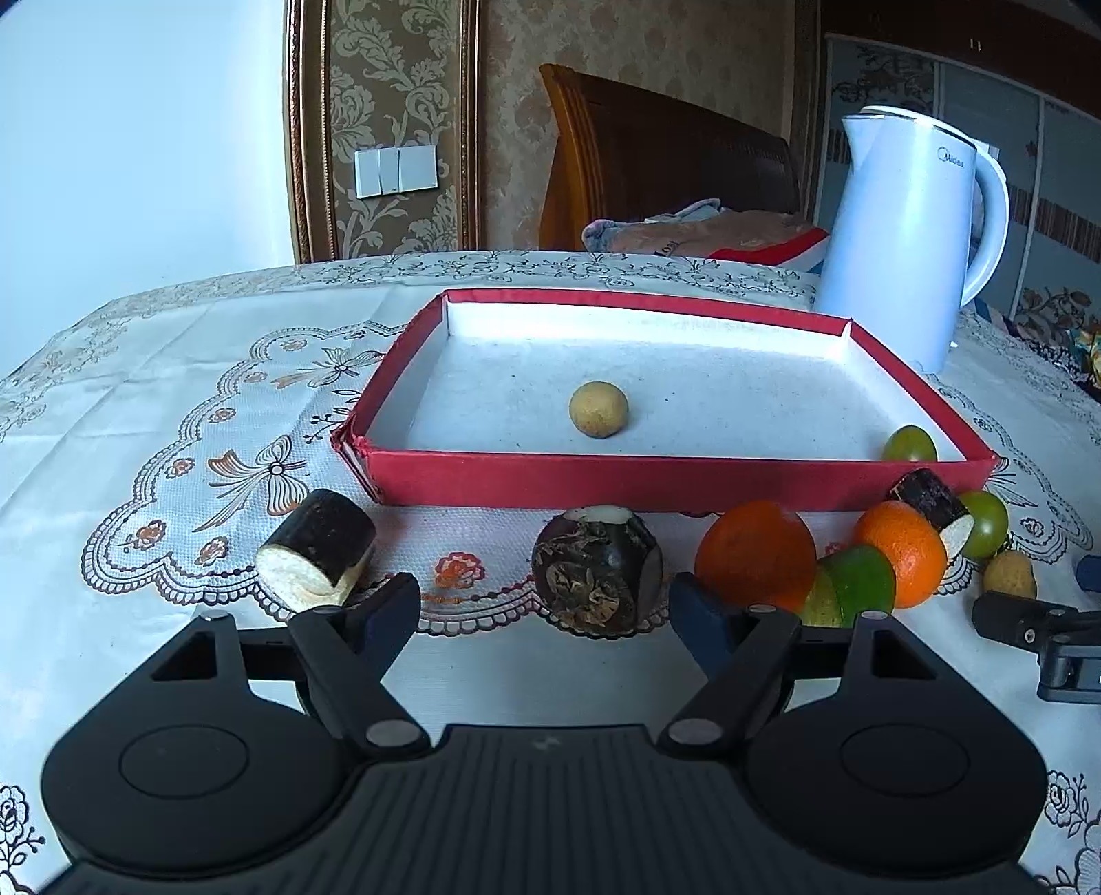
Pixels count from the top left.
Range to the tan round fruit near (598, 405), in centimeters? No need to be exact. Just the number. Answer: 24
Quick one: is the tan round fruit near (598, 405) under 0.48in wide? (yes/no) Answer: No.
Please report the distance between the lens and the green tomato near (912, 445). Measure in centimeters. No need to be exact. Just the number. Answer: 21
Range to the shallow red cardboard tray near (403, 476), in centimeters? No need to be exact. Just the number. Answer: 19
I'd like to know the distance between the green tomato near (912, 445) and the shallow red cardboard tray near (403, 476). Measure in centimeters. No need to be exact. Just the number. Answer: 24
